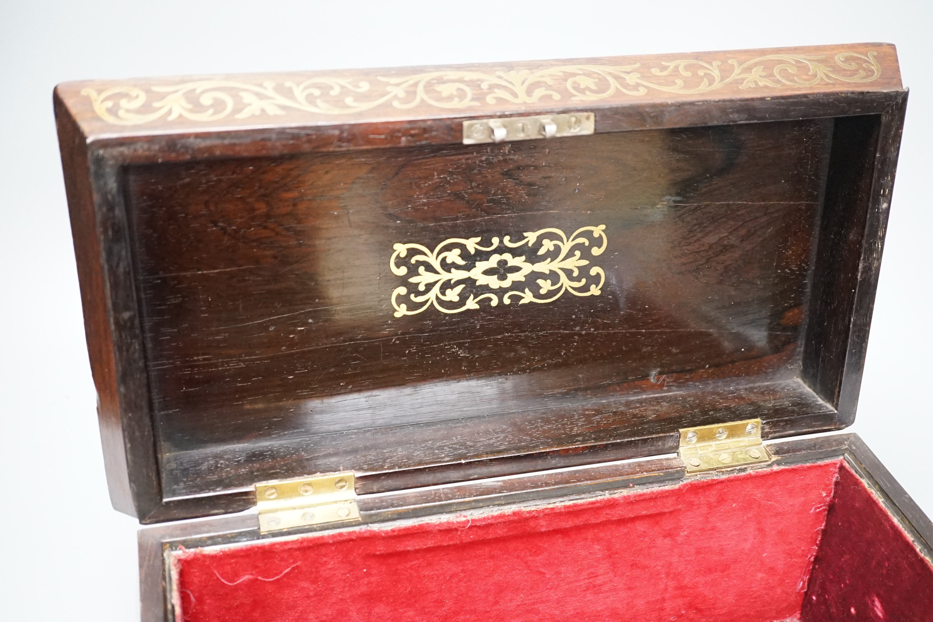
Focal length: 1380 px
Is it the case that the surface at (506, 467) is closer to the camera than the metal latch plate at pixel (528, 127)?
Answer:
No
distance camera the surface at (795, 285)
Round it.
Answer:
~58 cm
The box lid — depth? Round it.
Answer:
~54 cm
Please report the distance between the lens and the surface at (260, 242). Round it.
Answer:
~51 cm
Camera-to-surface at (486, 210) range? Round it.
Answer:
~53 cm
